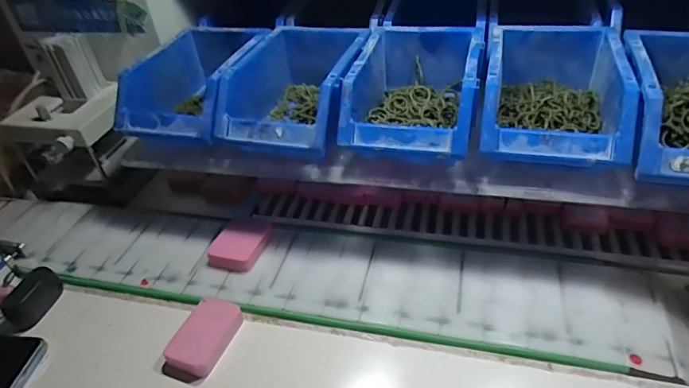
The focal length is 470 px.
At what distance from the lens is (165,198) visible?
65.1 centimetres

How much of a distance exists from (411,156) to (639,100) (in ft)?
0.65

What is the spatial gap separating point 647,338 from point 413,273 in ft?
0.70

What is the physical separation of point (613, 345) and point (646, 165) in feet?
0.52

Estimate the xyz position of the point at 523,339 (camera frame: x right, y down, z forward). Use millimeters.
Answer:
(158, 128, 416)

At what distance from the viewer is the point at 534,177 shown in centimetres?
44.0

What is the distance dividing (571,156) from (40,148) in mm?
724

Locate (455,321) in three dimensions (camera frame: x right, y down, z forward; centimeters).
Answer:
(10.3, 11.8, 43.6)

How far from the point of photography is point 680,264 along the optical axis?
1.564 ft

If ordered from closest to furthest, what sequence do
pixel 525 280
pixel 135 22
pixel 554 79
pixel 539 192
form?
pixel 539 192
pixel 525 280
pixel 554 79
pixel 135 22

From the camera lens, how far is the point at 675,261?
48.0 cm

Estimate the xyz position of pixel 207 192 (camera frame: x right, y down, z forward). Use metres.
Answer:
(-0.184, -0.002, 0.630)

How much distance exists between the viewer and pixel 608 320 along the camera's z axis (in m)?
0.43

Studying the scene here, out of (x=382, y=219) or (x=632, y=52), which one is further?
(x=382, y=219)

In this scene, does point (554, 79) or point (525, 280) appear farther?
point (554, 79)

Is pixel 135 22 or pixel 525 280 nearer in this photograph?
pixel 525 280

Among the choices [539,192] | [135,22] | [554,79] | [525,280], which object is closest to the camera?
[539,192]

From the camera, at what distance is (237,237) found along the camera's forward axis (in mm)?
547

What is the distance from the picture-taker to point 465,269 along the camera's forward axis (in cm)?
48.7

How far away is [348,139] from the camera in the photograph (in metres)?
0.45

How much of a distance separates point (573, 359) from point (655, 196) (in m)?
0.16

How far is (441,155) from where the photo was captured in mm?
426

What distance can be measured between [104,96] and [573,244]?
60.8 centimetres
